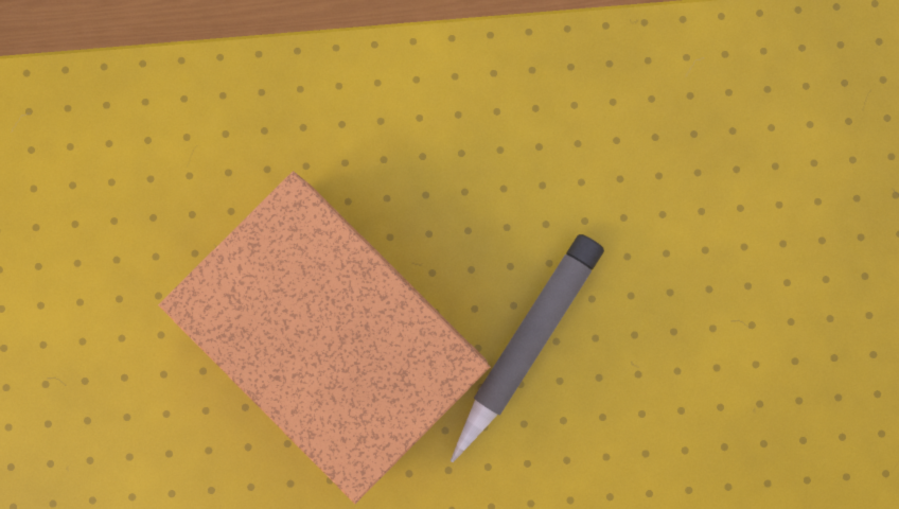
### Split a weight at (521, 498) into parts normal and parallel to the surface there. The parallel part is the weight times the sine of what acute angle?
0 deg.

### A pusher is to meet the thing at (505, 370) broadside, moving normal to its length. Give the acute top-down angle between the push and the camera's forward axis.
57 deg.

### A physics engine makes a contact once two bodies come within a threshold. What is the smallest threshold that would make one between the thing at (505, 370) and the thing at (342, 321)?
0.4 cm.

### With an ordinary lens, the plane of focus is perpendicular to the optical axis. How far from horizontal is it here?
3 deg.

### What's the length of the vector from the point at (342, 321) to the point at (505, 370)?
7.6 cm.

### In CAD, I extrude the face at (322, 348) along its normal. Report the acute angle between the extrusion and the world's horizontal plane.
90 deg.

